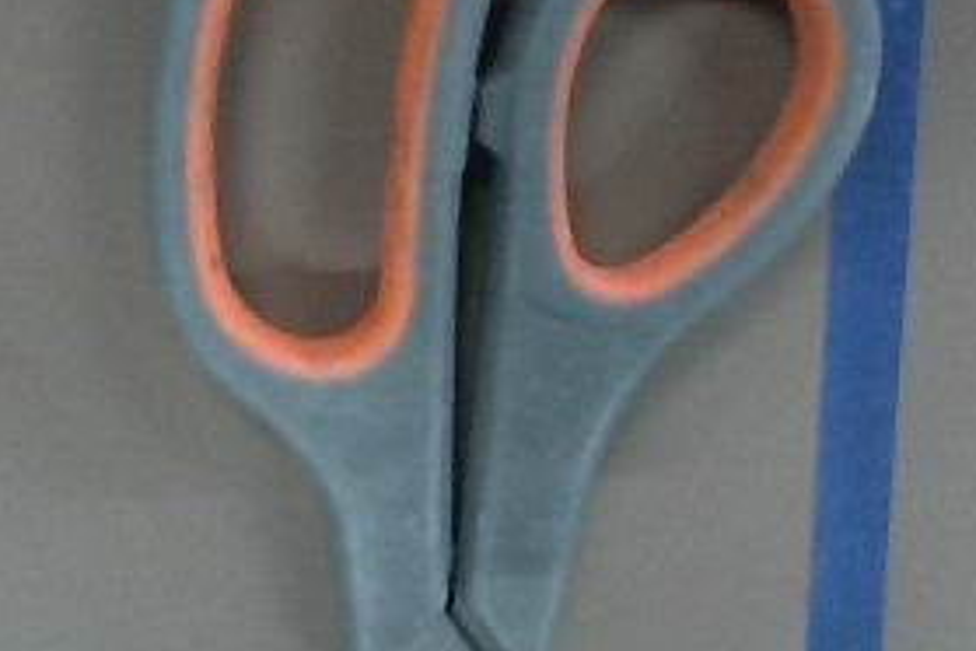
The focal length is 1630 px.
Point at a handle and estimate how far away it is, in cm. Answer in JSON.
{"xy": [358, 393], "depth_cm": 17.6}
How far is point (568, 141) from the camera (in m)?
0.18
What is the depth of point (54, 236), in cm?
17.8
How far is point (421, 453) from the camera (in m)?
0.18
